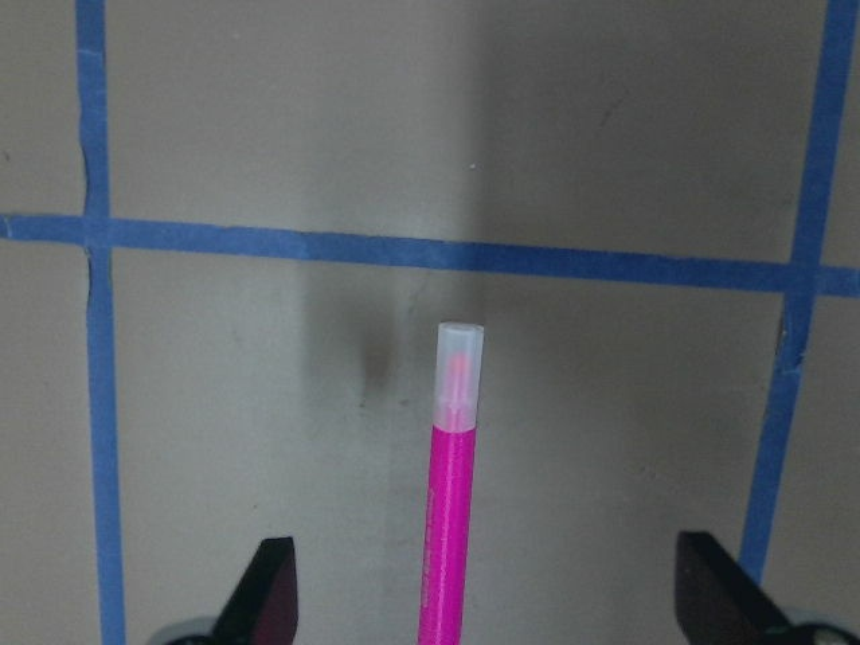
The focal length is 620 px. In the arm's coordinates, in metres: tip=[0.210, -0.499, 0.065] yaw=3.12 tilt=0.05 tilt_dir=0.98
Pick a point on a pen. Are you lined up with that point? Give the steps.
Pen: at (450, 511)
Going straight down, the gripper lands at: (475, 461)
Gap right in the image ≈ -0.010 m
Gap up in the image ≈ -0.017 m
Image right, in the arm's axes = (cos(yaw), sin(yaw)) = (cos(3.12), sin(3.12)) = (-1.000, 0.022)
Image up, in the arm's axes = (-sin(yaw), cos(yaw)) = (-0.022, -1.000)
Move = gap right * image right + gap up * image up = -0.010 * (-1.000, 0.022) + (-0.017) * (-0.022, -1.000) = (0.010, 0.017) m
Goal = tip + move = (0.210, -0.499) + (0.010, 0.017) = (0.220, -0.482) m
Distance to move = sqrt(0.010^2 + 0.017^2) = 0.01972 m
Lined up (within 0.02 m)? 0.01972 < 0.02, so yes
